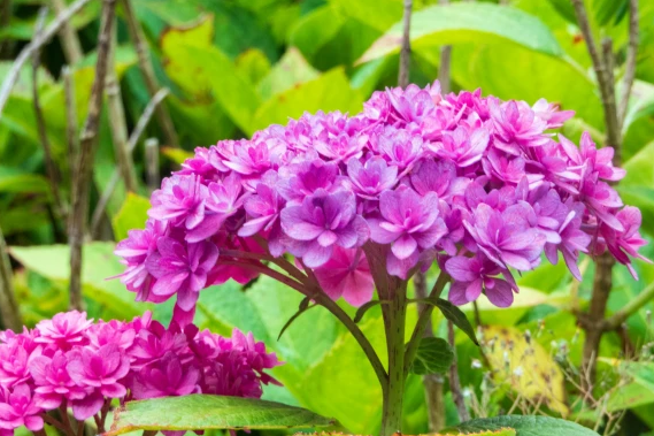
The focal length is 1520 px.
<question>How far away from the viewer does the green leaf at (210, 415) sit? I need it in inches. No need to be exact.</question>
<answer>approximately 18 inches</answer>
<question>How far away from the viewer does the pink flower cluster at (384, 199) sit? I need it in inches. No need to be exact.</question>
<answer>approximately 18 inches</answer>
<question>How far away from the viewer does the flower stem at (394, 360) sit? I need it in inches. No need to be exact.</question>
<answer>approximately 20 inches</answer>
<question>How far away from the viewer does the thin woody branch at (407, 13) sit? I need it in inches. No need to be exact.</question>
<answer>approximately 25 inches</answer>
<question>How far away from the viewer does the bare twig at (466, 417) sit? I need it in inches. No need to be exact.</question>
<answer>approximately 23 inches</answer>
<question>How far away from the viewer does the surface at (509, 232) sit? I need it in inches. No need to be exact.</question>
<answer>approximately 18 inches</answer>
